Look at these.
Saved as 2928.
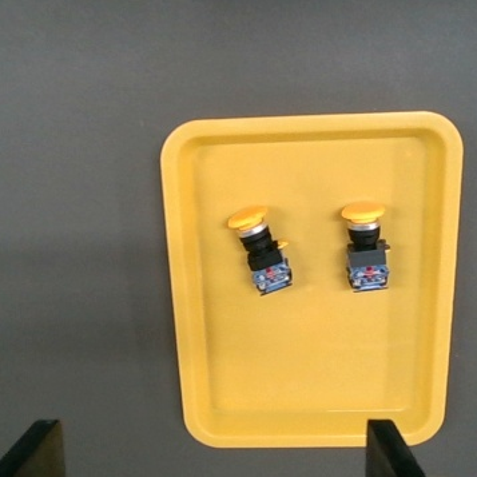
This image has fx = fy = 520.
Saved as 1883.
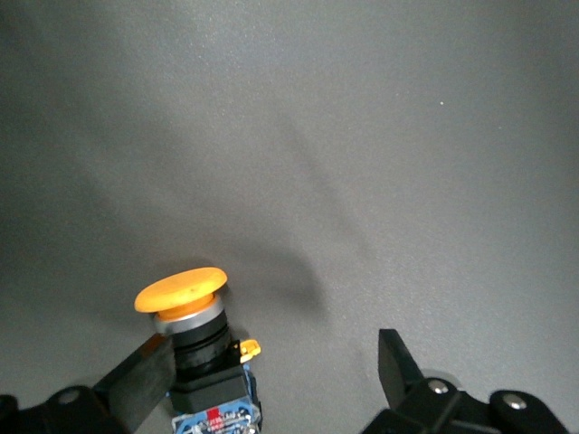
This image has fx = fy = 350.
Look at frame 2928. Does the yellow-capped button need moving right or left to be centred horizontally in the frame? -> left
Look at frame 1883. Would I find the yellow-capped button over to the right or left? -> left
